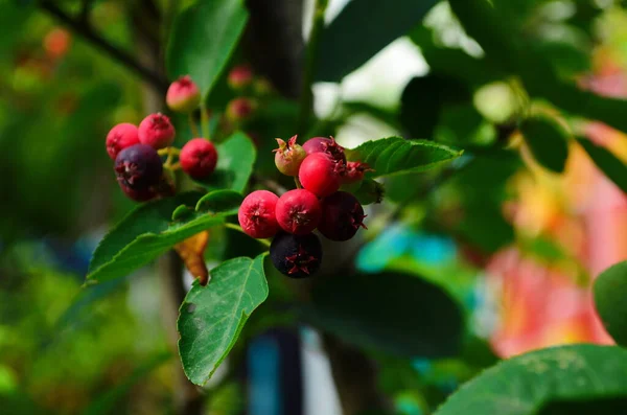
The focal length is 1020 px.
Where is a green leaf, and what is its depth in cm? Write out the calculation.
Location: (388, 315)
Endpoints: (312, 298), (461, 327)
Span in the image = √((461 - 312)² + (327 - 298)²) = 152 px
Physical span ≈ 4.4 cm
Distance = focal length · physical span / span in the image = 1020 · 4.4 / 152 = 29.5 cm
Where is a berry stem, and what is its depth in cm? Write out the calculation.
Location: (241, 230)
Endpoints: (225, 224), (269, 245)
Span in the image = √((269 - 225)² + (245 - 224)²) = 49 px
Physical span ≈ 1.0 cm
Distance = focal length · physical span / span in the image = 1020 · 1.0 / 49 = 20.8 cm
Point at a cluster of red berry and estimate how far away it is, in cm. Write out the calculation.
Location: (306, 205)
Endpoints: (275, 266), (337, 143)
Span in the image = √((337 - 275)² + (266 - 143)²) = 138 px
Physical span ≈ 2.6 cm
Distance = focal length · physical span / span in the image = 1020 · 2.6 / 138 = 19.2 cm
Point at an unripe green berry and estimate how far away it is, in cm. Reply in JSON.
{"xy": [289, 157], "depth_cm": 19.7}
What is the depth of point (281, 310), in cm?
31.0
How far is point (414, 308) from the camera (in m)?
0.298
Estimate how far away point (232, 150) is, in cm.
22.4
